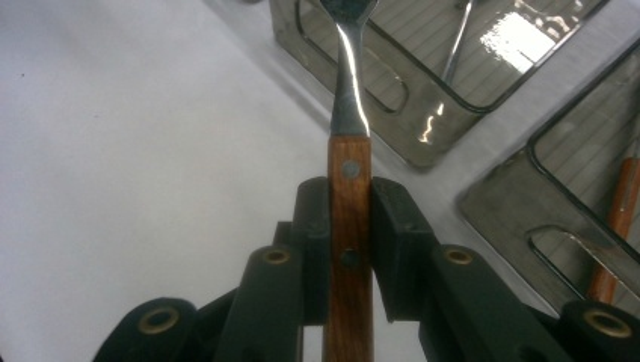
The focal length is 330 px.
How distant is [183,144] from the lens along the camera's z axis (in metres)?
0.21

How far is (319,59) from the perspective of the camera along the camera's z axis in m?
0.21

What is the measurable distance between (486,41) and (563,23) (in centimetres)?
6.7

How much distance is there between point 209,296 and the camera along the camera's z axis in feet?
0.60

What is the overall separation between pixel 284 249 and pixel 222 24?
23.0 cm

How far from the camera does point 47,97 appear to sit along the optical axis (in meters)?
0.22

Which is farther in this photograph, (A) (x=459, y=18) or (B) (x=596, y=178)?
(A) (x=459, y=18)

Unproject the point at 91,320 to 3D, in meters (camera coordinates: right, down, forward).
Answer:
(-0.123, 0.075, 0.176)

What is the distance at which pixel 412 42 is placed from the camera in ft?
0.80

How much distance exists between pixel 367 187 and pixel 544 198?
9.7 centimetres

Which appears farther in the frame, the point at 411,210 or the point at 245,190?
the point at 245,190

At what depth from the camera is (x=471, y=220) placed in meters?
0.20

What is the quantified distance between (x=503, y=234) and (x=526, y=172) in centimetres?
5.2

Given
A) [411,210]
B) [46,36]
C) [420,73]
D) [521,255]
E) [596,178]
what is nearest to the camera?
[411,210]

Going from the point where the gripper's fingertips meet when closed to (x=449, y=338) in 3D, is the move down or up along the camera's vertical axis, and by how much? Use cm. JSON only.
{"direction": "down", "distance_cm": 2.2}

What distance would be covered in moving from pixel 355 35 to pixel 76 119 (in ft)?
0.69

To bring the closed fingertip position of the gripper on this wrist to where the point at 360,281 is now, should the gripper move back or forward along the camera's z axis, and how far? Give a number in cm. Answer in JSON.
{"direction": "back", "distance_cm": 2.8}

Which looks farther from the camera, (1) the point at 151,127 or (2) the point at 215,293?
(1) the point at 151,127

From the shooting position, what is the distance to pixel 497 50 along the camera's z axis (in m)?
0.24

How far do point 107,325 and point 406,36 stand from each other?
267 millimetres

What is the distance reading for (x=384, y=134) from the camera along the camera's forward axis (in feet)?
0.68

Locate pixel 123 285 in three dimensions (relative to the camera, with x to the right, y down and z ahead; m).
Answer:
(-0.109, 0.059, 0.182)

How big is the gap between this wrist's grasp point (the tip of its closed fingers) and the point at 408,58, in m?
0.08

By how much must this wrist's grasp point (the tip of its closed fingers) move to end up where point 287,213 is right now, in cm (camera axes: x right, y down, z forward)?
(-2.8, 1.3, 8.7)

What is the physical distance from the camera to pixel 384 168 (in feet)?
0.69

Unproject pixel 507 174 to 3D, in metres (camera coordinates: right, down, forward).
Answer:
(0.086, -0.003, 0.150)

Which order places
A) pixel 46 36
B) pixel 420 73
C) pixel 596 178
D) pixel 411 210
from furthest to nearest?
pixel 46 36 → pixel 596 178 → pixel 420 73 → pixel 411 210
